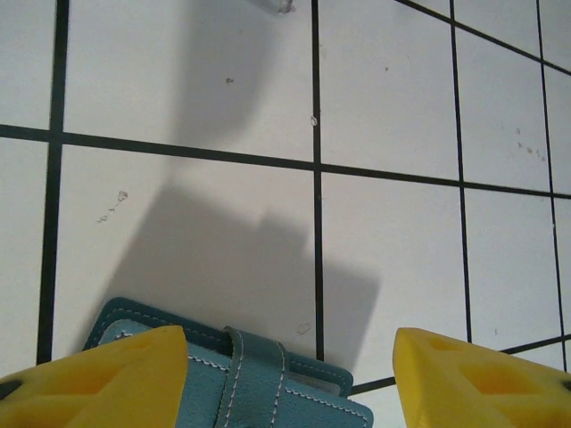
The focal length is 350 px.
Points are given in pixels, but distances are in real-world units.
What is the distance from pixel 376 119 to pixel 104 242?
0.14 m

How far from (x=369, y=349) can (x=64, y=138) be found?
15.0 centimetres

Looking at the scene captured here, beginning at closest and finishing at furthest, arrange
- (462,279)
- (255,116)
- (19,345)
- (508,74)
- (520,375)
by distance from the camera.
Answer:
(520,375) → (19,345) → (255,116) → (462,279) → (508,74)

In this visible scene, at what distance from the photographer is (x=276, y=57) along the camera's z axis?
0.15 m

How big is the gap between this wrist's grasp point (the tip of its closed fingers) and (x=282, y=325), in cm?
5.1

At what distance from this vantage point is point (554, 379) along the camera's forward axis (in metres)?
0.07

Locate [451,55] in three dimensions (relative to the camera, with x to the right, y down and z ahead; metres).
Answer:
(0.101, -0.096, 0.210)

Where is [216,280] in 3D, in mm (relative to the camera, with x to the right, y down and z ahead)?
(-25, 24, 133)

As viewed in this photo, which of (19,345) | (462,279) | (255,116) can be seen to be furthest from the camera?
(462,279)

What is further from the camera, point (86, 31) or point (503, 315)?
point (503, 315)

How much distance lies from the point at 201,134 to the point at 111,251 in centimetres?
5.4

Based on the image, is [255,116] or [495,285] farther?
[495,285]

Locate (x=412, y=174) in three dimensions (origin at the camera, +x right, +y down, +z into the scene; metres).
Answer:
(0.068, -0.022, 0.186)

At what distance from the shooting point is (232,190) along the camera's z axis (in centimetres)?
13.9

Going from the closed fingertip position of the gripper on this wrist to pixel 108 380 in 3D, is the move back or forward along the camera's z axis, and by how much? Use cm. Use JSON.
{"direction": "back", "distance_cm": 2.2}

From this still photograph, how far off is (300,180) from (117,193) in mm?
73

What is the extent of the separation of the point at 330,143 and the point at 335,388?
10.7 cm

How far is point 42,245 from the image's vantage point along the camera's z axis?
0.11 metres

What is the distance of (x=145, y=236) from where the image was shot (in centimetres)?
12.3

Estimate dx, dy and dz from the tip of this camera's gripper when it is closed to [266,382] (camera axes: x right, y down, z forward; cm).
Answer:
(-0.7, 2.1, 2.3)

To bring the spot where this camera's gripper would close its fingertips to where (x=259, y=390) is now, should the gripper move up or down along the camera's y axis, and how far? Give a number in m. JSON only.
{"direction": "down", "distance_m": 0.023}

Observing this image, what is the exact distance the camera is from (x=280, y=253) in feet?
0.48

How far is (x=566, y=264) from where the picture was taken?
0.25 meters

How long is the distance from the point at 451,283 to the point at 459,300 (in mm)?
12

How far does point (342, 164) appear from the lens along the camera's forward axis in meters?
0.17

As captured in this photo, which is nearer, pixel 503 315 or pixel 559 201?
pixel 503 315

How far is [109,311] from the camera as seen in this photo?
115mm
